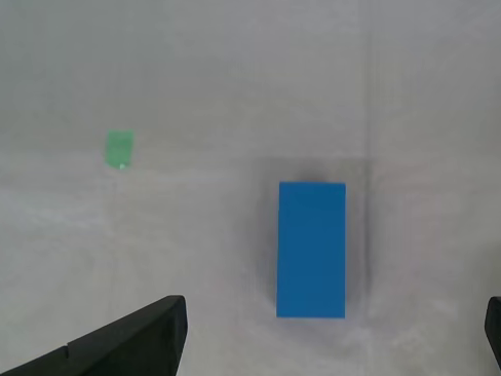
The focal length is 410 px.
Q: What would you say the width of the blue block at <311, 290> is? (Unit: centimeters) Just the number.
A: 3.8
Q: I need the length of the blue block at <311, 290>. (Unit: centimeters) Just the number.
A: 7.7
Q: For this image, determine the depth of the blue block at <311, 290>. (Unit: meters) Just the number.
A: 0.232
